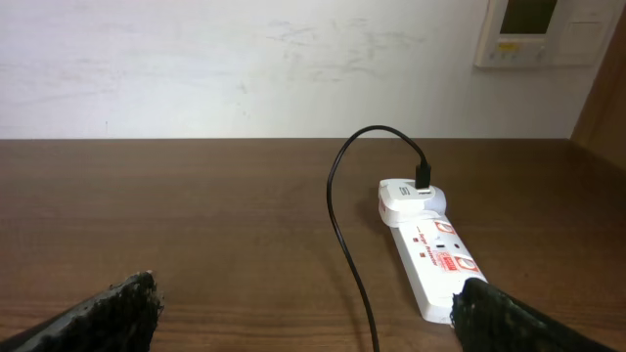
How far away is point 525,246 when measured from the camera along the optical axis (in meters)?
0.366

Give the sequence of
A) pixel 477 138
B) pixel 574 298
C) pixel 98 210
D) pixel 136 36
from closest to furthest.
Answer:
pixel 574 298 → pixel 98 210 → pixel 136 36 → pixel 477 138

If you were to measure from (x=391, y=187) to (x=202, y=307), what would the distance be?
232 mm

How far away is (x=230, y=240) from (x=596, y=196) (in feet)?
1.715

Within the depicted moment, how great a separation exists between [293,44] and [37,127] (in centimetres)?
52.0

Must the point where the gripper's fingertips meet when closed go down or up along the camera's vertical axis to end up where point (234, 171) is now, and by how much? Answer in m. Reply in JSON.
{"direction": "up", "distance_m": 0.040}

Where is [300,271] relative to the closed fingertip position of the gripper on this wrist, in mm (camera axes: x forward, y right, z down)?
(237, -10, 66)

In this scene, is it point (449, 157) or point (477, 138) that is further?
point (477, 138)

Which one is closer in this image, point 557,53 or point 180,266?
point 180,266

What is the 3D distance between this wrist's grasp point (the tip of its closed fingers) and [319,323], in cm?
20.9

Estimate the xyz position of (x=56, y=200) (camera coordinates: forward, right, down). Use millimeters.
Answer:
(437, -353, 36)

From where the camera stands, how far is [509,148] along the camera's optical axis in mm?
600

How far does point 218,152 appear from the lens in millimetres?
579

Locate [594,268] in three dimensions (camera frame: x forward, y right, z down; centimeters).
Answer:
(33.8, 30.5, 10.0)

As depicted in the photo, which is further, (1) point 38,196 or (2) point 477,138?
(2) point 477,138

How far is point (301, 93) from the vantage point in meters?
0.596

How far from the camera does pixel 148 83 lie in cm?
57.7

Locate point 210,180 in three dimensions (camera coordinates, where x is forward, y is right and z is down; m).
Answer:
(0.491, -0.154, 0.008)

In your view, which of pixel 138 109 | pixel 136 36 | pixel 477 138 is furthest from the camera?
pixel 477 138

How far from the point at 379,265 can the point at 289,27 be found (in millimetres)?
418

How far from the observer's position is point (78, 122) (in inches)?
23.91

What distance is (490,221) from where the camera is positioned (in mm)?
405

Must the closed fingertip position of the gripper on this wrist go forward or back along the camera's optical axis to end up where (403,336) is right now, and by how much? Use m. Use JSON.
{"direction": "forward", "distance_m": 0.175}

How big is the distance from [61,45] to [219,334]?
573 millimetres

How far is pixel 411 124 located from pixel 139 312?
0.611 meters

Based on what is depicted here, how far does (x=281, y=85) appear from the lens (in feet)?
1.931

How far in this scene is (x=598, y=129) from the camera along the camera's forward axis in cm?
59.0
